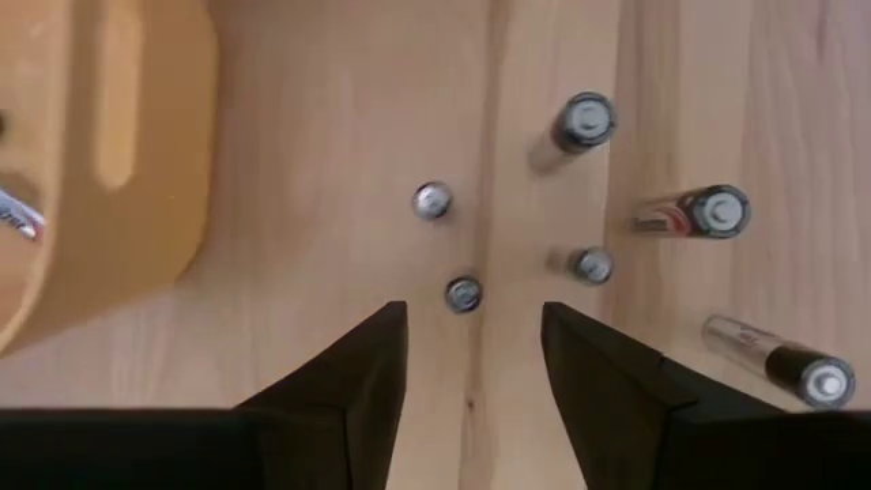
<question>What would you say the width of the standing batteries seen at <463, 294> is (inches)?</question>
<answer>approximately 0.6 inches</answer>
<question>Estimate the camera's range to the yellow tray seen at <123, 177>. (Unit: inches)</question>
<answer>approximately 4.7 inches</answer>
